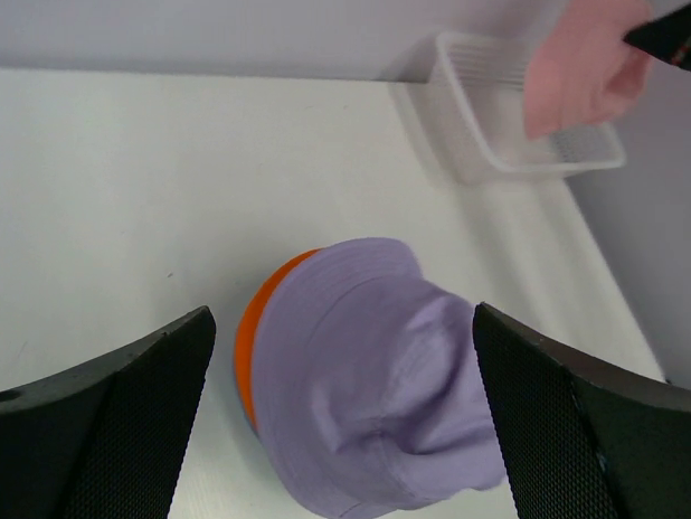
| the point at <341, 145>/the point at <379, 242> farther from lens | point at <341, 145> |
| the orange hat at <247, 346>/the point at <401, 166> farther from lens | point at <401, 166> |
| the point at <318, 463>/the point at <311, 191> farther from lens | point at <311, 191> |
